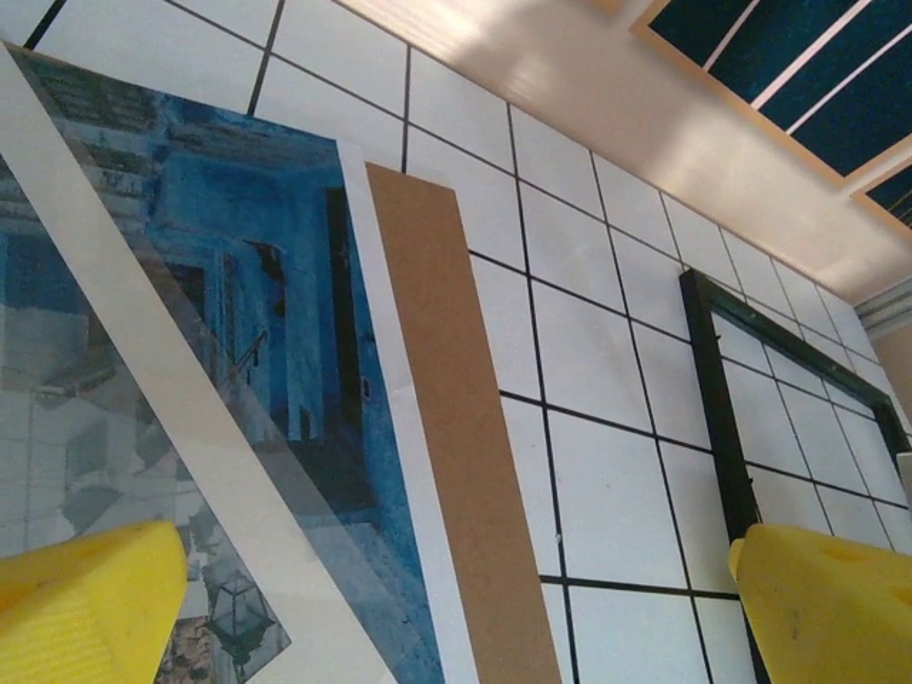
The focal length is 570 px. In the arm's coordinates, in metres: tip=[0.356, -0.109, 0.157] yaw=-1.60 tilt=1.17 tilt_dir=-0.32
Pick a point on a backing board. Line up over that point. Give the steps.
Backing board: pixel (456, 429)
Going straight down, the gripper lands at: (227, 649)
Gap right in the picture ≈ 0.092 m
Gap up in the picture ≈ 0.109 m
Picture right, in the arm's axes = (cos(yaw), sin(yaw)) = (cos(-1.60), sin(-1.60)) = (-0.029, -1.000)
Picture up, in the arm's axes = (-sin(yaw), cos(yaw)) = (1.000, -0.029)
Move = gap right · picture right + gap up · picture up = 0.092 · (-0.029, -1.000) + 0.109 · (1.000, -0.029) = (0.106, -0.095) m
New position = tip + move = (0.356, -0.109) + (0.106, -0.095) = (0.462, -0.204) m
Length of the move = √(0.106² + (-0.095)²) = 0.142 m
Lined up already (within 0.02 m)? 0.142 ≥ 0.02, so no
